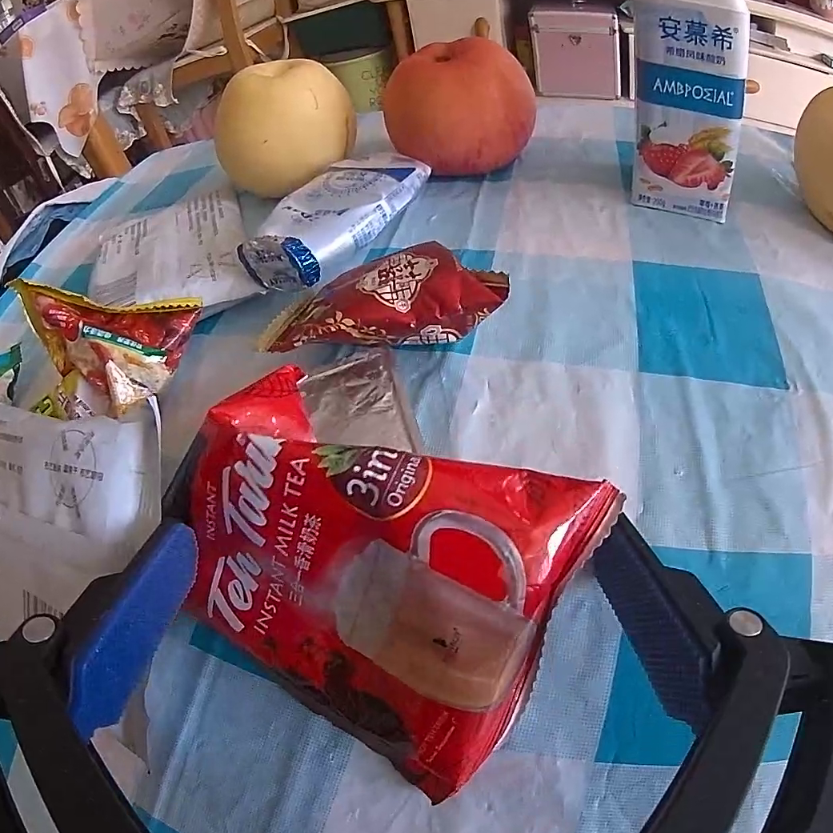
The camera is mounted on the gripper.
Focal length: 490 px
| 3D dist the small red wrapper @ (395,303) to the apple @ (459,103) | 5in |
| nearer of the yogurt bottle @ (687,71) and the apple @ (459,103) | the yogurt bottle |
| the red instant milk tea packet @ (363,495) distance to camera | 4in |
